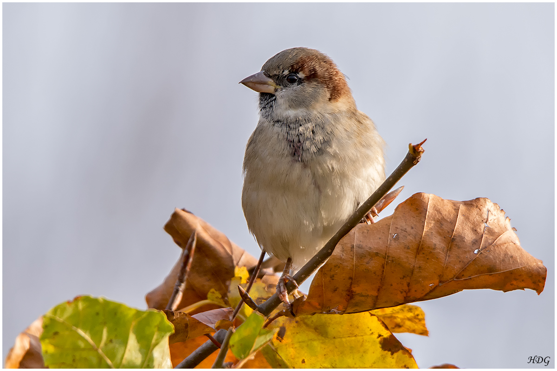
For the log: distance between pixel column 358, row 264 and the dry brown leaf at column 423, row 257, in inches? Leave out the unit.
1.1

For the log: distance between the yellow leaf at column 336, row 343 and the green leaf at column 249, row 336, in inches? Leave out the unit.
3.4

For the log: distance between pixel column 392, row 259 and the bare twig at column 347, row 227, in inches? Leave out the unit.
1.0

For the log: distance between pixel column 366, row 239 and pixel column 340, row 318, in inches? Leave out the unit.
1.7

